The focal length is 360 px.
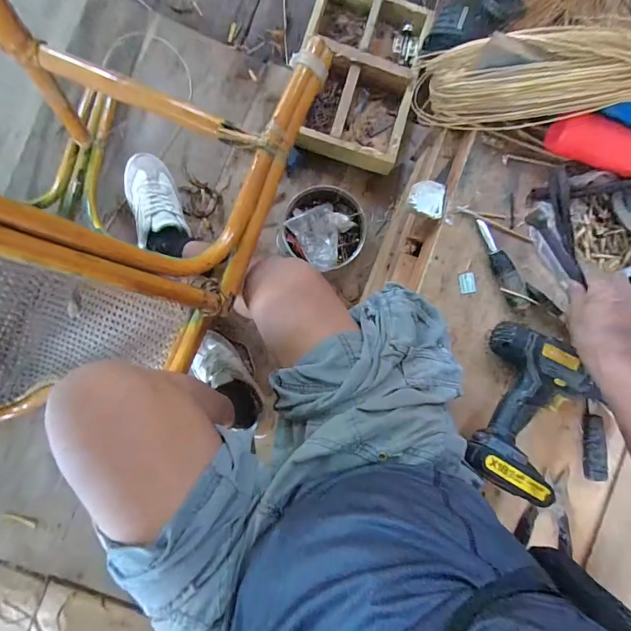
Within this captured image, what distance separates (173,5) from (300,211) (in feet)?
1.785

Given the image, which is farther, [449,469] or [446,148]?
[446,148]

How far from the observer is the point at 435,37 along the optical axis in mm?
752

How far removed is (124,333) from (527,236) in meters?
0.660

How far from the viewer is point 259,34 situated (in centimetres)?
81.6

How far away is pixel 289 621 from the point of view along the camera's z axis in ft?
0.803

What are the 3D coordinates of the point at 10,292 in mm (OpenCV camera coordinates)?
(-562, -42, 666)

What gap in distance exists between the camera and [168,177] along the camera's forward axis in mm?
731

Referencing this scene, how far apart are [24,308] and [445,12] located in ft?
3.346

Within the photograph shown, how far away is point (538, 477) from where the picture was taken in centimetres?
43.4

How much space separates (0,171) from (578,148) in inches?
42.84

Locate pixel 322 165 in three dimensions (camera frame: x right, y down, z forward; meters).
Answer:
(0.015, -0.328, 0.789)

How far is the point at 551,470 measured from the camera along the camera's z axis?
521mm

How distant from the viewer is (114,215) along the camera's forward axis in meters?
0.772

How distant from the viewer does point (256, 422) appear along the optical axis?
26.20 inches

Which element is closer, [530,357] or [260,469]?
[260,469]

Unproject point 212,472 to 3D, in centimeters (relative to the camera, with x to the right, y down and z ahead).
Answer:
(-10.0, 15.2, 34.9)

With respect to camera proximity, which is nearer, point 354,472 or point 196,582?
point 196,582

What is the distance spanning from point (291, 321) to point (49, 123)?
0.733 metres

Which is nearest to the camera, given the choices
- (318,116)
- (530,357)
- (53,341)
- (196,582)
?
(196,582)

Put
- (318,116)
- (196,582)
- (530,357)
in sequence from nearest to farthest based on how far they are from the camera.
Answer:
(196,582) → (530,357) → (318,116)

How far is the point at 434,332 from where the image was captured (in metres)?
0.478

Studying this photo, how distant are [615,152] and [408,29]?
0.542m
